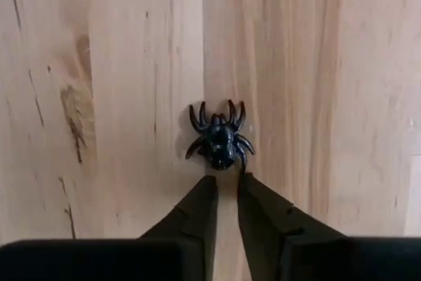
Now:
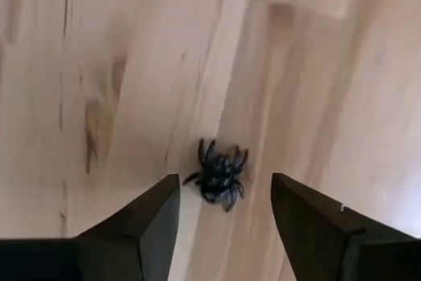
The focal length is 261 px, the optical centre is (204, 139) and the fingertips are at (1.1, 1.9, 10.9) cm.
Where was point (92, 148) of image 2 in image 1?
[78, 136]
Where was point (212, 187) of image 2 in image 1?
[218, 152]
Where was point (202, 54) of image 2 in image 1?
[167, 8]
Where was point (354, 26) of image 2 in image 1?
out of view
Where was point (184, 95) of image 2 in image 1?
[158, 59]
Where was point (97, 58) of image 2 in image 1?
[59, 43]
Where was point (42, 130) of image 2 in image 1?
[25, 131]
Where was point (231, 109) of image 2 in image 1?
[212, 64]
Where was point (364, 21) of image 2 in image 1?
out of view
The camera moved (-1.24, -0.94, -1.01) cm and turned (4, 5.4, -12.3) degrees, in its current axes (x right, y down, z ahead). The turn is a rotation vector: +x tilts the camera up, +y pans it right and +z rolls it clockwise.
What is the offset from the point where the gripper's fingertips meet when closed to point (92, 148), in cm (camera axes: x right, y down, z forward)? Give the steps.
Match in image 1: (78, 136)
Lens distortion: small
With the camera's turn undone = (78, 136) rotated by (-4, -5.4, 12.3) degrees = (48, 124)
Disparity in x = 48 - 92 = -44 px
Pixels from centre = 48 - 204 = -156 px
Depth = (focal length × move right - pixels from centre × move ahead) / disparity = (261 × (-1.24) - (-156) × (-1.01)) / (-44) = (-323.64 - 157.56) / (-44) = -481.2 / (-44) = 10.9 cm
Right of the camera = (x - centre x) × depth / focal length = (92 - 204) × 10.9 / 261 = -4.7 cm
Down from the camera = (y - centre y) × depth / focal length = (148 - 139) × 10.9 / 261 = 0.4 cm
From the fingertips = (right, down, depth) - fingertips = (-4.7, 0.4, 10.9) - (1.1, 1.9, 10.9) = (-5.8, -1.5, 0.0) cm
Between the fingers? no
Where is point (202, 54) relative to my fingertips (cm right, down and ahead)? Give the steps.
Match in image 1: (167, 8)
Lens distortion: small
With the camera's turn undone = (167, 8) rotated by (-4, -5.4, 12.3) degrees = (170, 21)
Disparity in y = 21 - 54 = -33 px
Pixels from centre = 21 - 139 = -118 px
Depth = (focal length × move down - pixels from centre × move ahead) / disparity = (261 × (-0.94) - (-118) × (-1.01)) / (-33) = (-245.34 - 119.18) / (-33) = -364.52 / (-33) = 11.0 cm
Right of the camera = (x - centre x) × depth / focal length = (202 - 204) × 11.0 / 261 = -0.1 cm
Down from the camera = (y - centre y) × depth / focal length = (54 - 139) × 11.0 / 261 = -3.6 cm
From the fingertips = (right, down, depth) - fingertips = (-0.1, -3.6, 11.0) - (1.1, 1.9, 10.9) = (-1.2, -5.5, 0.1) cm
Between the fingers? no
